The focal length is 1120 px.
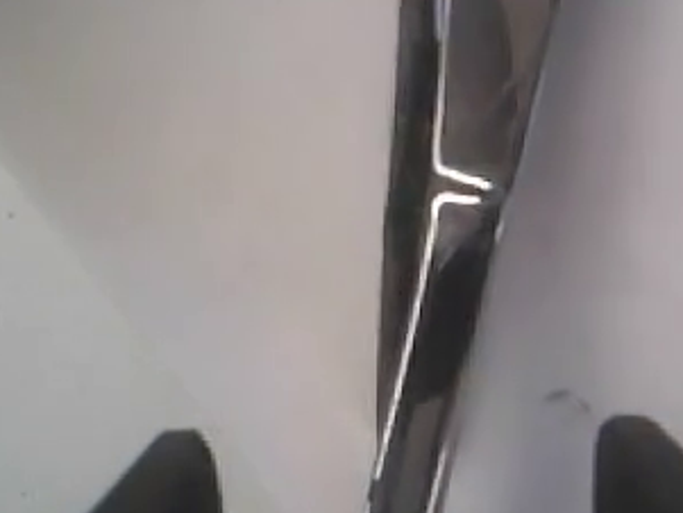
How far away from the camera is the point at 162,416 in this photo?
19.8 cm

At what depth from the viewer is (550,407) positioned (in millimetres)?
167

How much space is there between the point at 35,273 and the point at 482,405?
85 mm

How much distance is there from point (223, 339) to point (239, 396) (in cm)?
1.0

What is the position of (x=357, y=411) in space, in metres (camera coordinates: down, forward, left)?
(0.025, 0.181, -0.003)

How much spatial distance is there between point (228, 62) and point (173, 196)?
2.5cm

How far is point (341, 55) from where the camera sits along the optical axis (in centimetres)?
16.7

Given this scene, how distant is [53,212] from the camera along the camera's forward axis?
7.76 inches

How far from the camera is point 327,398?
183 millimetres

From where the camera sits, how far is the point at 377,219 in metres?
0.171

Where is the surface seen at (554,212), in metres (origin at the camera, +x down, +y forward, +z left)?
(-0.006, 0.161, -0.031)

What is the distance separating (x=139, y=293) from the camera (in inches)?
7.62

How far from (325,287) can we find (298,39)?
0.127 ft

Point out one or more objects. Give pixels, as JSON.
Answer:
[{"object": "steel handles", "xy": [443, 244]}]

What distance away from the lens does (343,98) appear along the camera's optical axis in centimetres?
16.9
